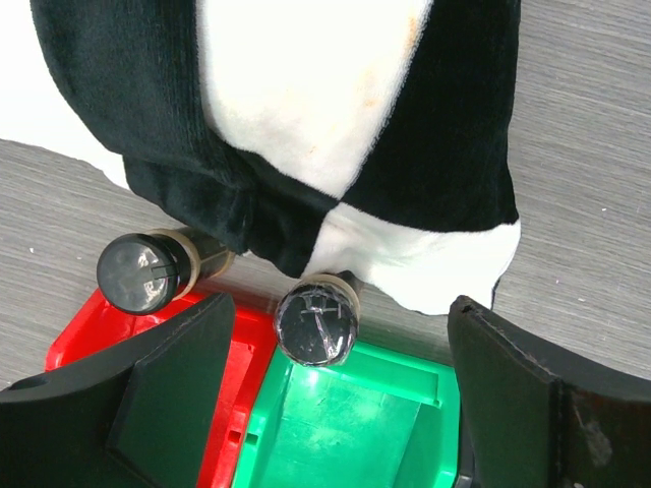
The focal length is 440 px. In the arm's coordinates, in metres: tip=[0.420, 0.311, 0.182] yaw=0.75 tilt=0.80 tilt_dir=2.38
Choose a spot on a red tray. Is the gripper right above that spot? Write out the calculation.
Red tray: at (101, 325)
Going straight down, the gripper lands at: (348, 267)
Gap right in the picture ≈ -0.158 m
Gap up in the picture ≈ -0.041 m
Picture right, in the arm's axes = (cos(yaw), sin(yaw)) = (cos(0.75), sin(0.75)) = (0.732, 0.682)
Picture up, in the arm's axes = (-sin(yaw), cos(yaw)) = (-0.682, 0.732)
Move = gap right × picture right + gap up × picture up = -0.158 × (0.732, 0.682) + (-0.041) × (-0.682, 0.732) = (-0.088, -0.138) m
Target = tip + move = (0.420, 0.311) + (-0.088, -0.138) = (0.332, 0.173) m
Distance to move = √((-0.088)² + (-0.138)²) = 0.164 m
Lined up (within 0.02 m)? 0.164 ≥ 0.02, so no
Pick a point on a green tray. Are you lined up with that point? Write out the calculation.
Green tray: at (355, 421)
Going straight down, the gripper lands at: (348, 267)
Gap right in the picture ≈ 0.002 m
Gap up in the picture ≈ -0.122 m
Picture right, in the arm's axes = (cos(yaw), sin(yaw)) = (cos(0.75), sin(0.75)) = (0.732, 0.682)
Picture up, in the arm's axes = (-sin(yaw), cos(yaw)) = (-0.682, 0.732)
Move = gap right × picture right + gap up × picture up = 0.002 × (0.732, 0.682) + (-0.122) × (-0.682, 0.732) = (0.085, -0.088) m
Target = tip + move = (0.420, 0.311) + (0.085, -0.088) = (0.505, 0.223) m
Distance to move = √(0.085² + (-0.088)²) = 0.122 m
Lined up (within 0.02 m)? 0.122 ≥ 0.02, so no
